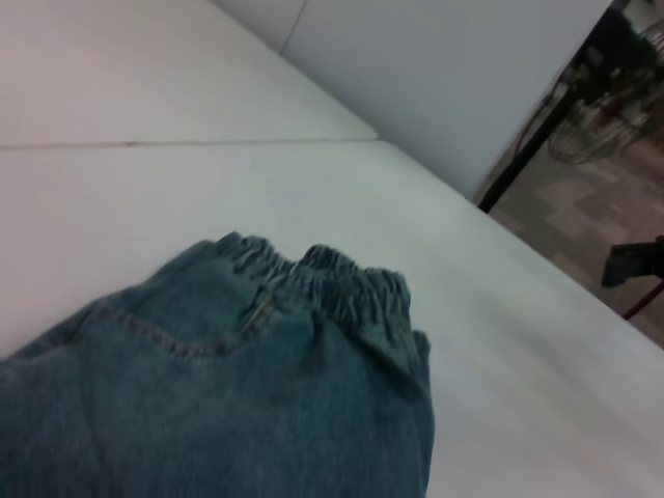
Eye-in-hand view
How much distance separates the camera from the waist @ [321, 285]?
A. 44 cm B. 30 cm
A.

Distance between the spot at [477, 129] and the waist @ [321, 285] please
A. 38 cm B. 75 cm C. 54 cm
C.

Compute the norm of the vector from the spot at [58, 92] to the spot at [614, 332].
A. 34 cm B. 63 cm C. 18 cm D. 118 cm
B.

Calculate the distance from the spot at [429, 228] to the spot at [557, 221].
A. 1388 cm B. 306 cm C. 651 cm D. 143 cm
B.

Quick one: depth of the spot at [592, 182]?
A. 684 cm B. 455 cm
B.

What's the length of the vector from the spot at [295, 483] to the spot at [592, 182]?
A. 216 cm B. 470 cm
B.

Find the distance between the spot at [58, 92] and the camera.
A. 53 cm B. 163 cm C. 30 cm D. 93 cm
A.

